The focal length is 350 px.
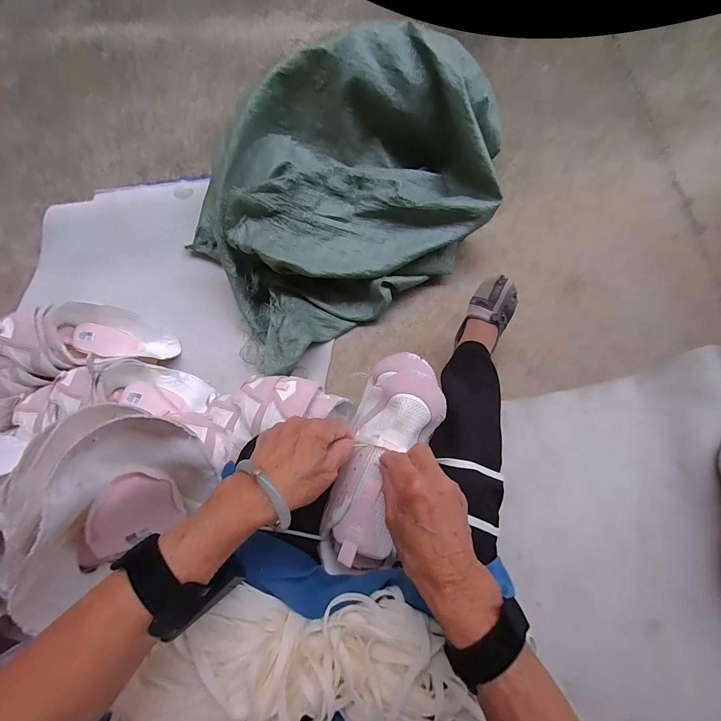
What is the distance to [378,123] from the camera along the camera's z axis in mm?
763

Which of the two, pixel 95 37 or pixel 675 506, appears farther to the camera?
pixel 95 37

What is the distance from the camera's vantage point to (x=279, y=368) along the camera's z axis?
2.342 ft

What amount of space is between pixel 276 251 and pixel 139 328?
37.3cm

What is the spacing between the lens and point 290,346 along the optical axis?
2.384 ft

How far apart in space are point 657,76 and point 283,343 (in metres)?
1.497

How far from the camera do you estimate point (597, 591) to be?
2.089 ft

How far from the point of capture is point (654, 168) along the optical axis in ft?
3.281

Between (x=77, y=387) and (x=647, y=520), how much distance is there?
1.097 meters

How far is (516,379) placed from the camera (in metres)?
0.780

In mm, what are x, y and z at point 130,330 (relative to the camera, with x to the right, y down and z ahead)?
(-521, -69, 787)

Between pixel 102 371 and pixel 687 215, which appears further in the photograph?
pixel 687 215

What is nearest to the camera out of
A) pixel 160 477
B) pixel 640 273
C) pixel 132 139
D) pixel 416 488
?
pixel 416 488

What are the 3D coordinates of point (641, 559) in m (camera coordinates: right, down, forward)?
(0.525, 0.372, 0.651)

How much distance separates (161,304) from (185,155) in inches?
20.14

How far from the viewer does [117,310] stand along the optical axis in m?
0.768

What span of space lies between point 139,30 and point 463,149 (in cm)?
144.4

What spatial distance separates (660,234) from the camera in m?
0.925

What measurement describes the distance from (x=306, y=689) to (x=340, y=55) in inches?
38.50

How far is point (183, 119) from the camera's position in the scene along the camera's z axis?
1.087 meters

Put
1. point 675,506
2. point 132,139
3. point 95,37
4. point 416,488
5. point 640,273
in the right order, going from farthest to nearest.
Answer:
point 95,37 → point 132,139 → point 640,273 → point 675,506 → point 416,488

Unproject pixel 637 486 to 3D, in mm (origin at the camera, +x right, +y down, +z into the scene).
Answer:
(546, 249, 686)

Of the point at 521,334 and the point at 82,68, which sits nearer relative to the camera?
the point at 521,334
